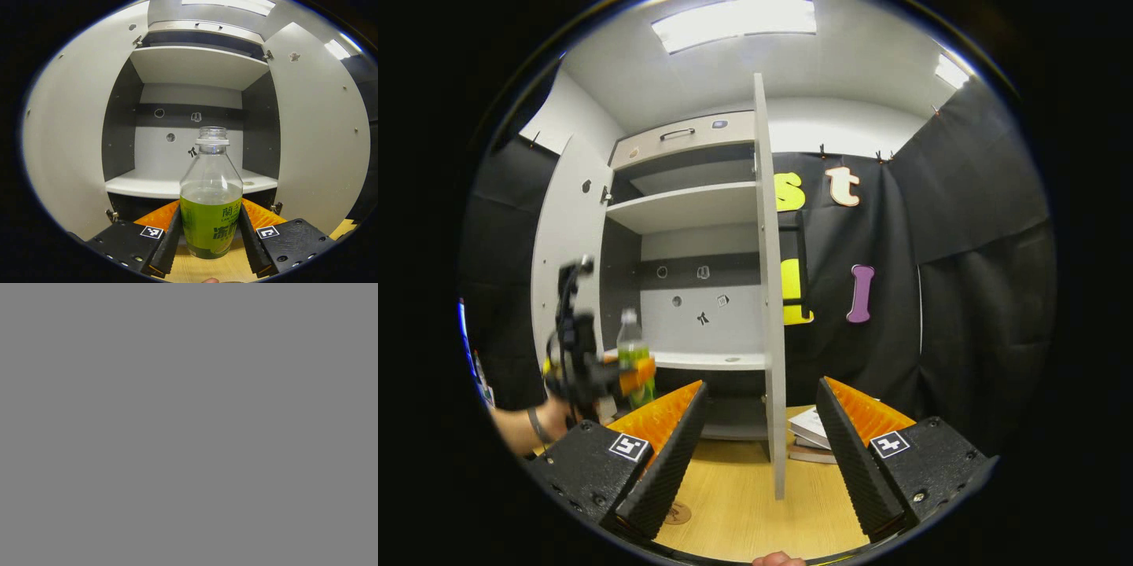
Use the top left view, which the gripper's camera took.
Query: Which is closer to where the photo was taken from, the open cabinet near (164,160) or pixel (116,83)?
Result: Pixel (116,83).
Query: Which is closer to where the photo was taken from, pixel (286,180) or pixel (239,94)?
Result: Pixel (286,180).
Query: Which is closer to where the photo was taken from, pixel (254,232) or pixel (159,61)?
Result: Pixel (254,232).
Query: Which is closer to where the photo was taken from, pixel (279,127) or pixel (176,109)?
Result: Pixel (279,127).
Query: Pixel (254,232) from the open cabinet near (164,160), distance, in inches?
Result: 18.7 inches.
